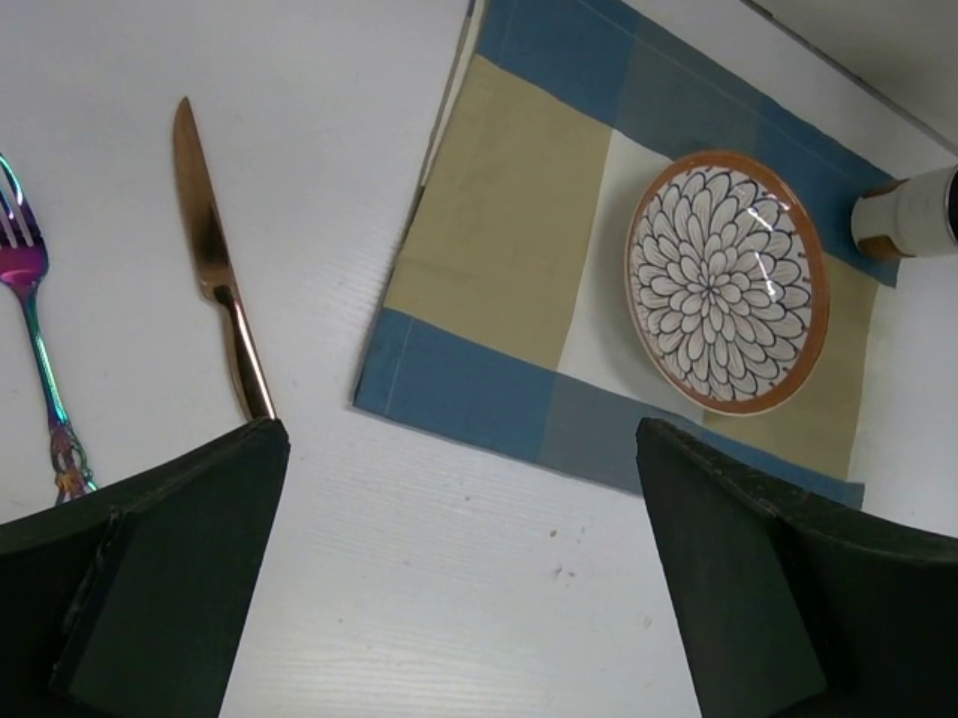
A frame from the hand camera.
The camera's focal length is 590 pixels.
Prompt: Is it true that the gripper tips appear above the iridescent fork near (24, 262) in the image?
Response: no

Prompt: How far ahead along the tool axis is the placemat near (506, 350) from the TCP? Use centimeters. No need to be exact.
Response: 18cm

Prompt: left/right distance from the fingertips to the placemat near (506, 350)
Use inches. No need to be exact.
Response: 1in right

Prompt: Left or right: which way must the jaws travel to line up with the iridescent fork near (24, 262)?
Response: left

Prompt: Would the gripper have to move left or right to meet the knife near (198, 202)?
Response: left

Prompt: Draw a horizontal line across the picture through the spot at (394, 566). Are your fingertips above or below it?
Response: above

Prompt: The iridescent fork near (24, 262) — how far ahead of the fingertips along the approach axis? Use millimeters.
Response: 153mm

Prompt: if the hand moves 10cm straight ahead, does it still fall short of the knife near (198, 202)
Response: yes

